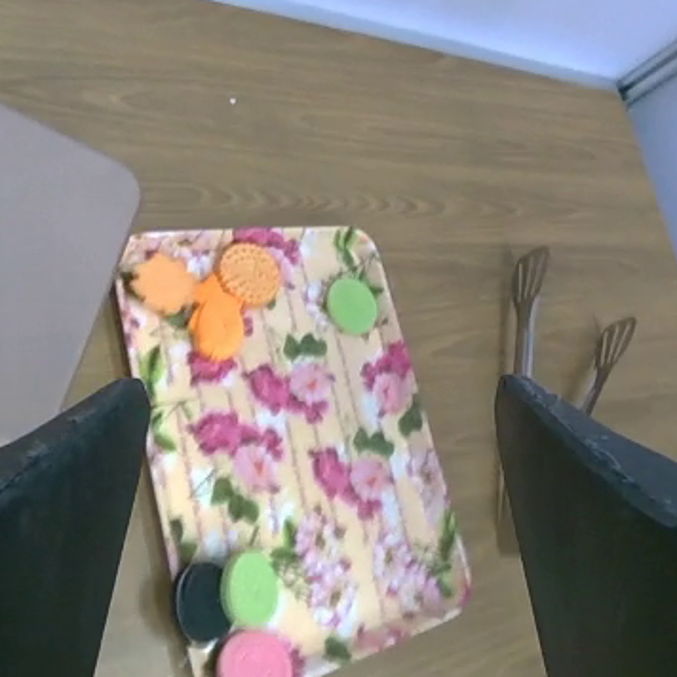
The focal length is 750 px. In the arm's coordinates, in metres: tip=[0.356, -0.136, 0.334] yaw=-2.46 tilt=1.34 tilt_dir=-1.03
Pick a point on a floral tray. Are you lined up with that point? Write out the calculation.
Floral tray: at (290, 449)
Going straight down, the gripper lands at: (32, 549)
Offset right in the image: about 0.157 m
Offset up in the image: about 0.073 m
Image right, in the arm's axes = (cos(yaw), sin(yaw)) = (cos(-2.46), sin(-2.46)) = (-0.777, -0.630)
Image up, in the arm's axes = (-sin(yaw), cos(yaw)) = (0.630, -0.777)
Move = offset right * image right + offset up * image up = 0.157 * (-0.777, -0.630) + 0.073 * (0.630, -0.777) = (-0.076, -0.156) m
Goal = tip + move = (0.356, -0.136) + (-0.076, -0.156) = (0.280, -0.292) m
Distance to move = sqrt((-0.076)^2 + (-0.156)^2) = 0.174 m
Lined up (within 0.02 m)? 0.174 >= 0.02, so no
